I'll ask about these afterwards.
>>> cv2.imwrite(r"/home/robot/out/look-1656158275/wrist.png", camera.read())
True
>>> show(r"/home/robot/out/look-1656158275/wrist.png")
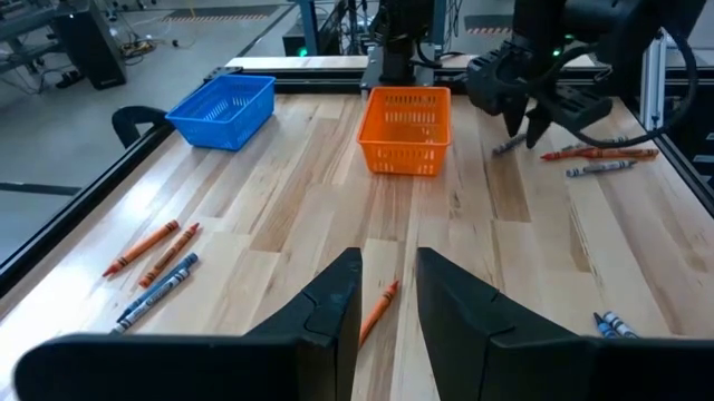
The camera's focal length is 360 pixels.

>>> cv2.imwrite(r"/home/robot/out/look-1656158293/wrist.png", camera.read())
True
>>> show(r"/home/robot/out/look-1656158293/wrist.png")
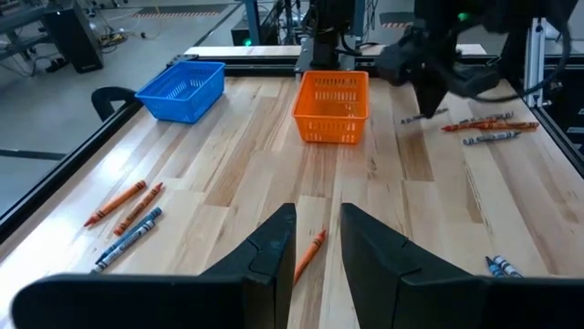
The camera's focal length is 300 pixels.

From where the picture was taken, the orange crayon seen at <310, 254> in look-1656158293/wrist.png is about 1.1 feet away.
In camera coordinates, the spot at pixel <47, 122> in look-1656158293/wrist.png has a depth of 7.5 feet.
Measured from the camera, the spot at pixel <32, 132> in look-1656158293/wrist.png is 7.3 feet away.
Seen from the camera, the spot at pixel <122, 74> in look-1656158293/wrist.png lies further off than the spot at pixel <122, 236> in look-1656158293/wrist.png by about 8.2 feet.
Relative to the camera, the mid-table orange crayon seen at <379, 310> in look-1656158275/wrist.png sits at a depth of 1.1 feet.
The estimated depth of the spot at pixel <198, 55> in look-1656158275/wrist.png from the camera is 11.0 feet.
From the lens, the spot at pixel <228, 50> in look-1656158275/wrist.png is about 11.0 feet away.
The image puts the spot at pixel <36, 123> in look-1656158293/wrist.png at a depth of 7.6 feet.
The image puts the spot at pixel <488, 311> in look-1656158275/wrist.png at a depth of 0.2 feet.
